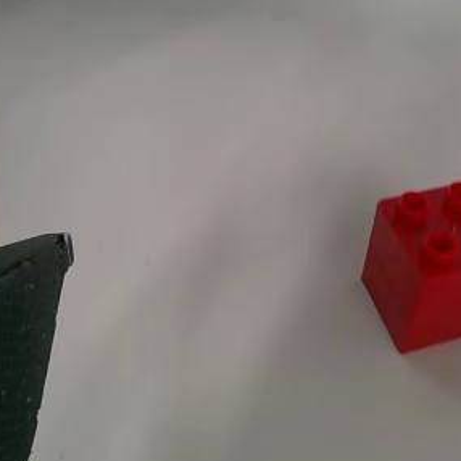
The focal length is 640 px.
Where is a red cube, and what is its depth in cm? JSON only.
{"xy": [439, 273], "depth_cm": 16.4}
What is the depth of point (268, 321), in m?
0.20
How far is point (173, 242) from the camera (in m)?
0.22
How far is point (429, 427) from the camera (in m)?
0.17
